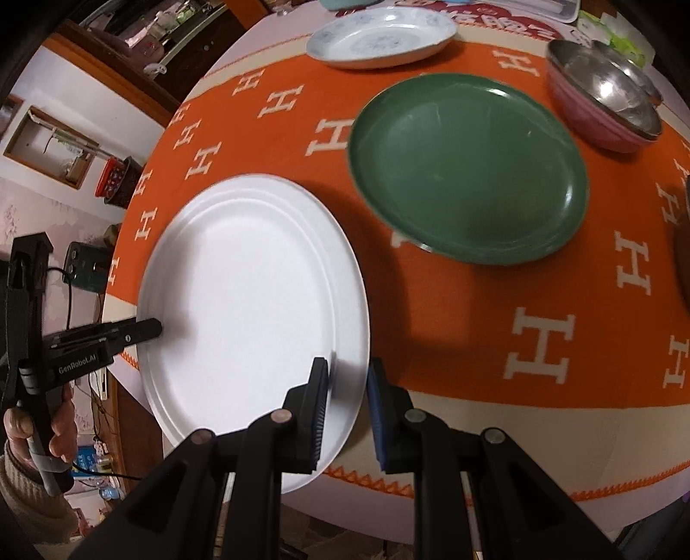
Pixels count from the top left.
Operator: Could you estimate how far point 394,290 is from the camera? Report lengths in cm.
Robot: 16.0 centimetres
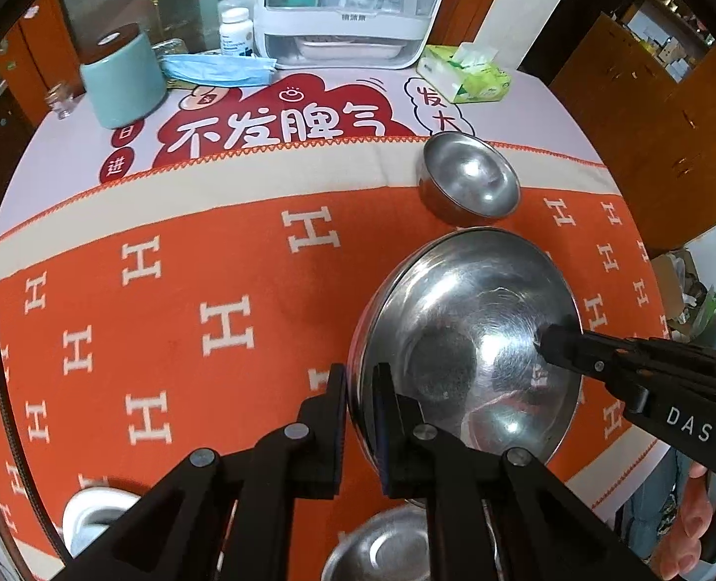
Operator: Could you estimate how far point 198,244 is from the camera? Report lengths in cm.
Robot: 25.8 centimetres
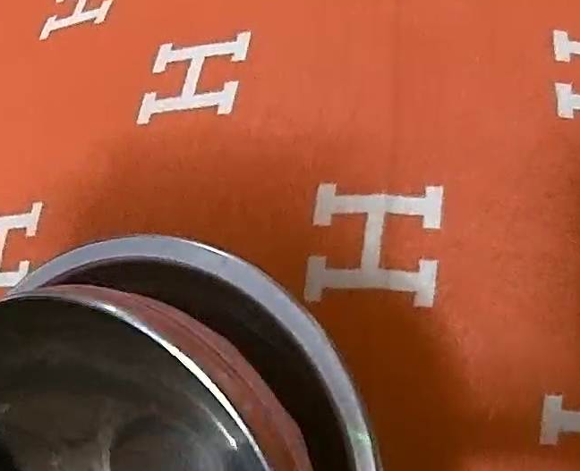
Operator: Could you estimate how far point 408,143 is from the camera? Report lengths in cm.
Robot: 19.8 centimetres
